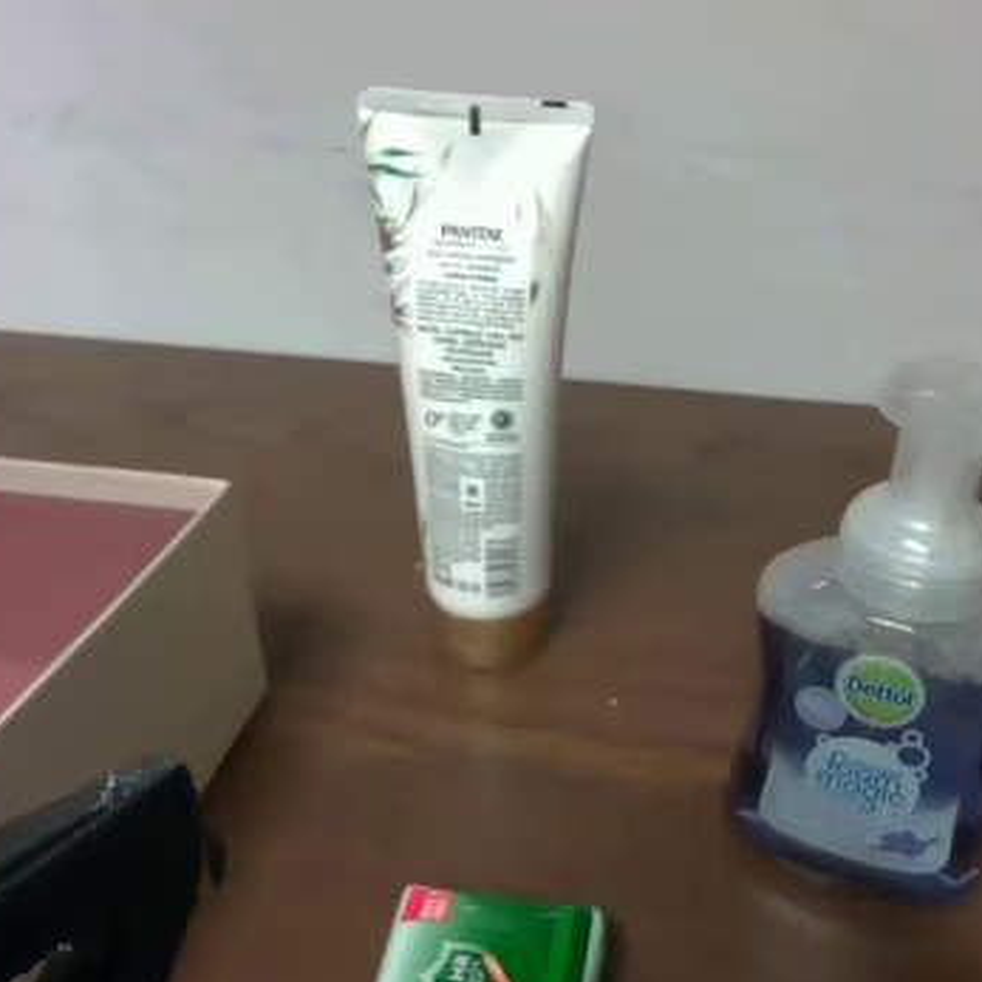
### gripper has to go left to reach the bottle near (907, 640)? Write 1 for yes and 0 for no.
0

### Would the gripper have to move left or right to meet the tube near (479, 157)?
left

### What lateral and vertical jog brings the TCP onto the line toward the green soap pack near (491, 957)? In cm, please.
left: 3.7, down: 13.4

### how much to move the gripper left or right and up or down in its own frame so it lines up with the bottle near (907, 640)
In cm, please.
right: 7.2, down: 6.2

